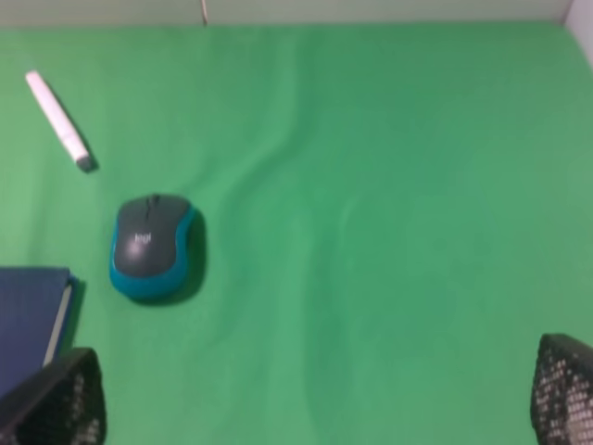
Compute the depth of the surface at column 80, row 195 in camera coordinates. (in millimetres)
482
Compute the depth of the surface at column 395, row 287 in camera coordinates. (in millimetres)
427
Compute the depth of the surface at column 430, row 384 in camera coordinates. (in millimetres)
380
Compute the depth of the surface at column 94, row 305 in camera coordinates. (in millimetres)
414
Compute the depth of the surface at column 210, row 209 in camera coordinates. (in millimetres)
474
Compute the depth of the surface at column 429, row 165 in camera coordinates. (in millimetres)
512
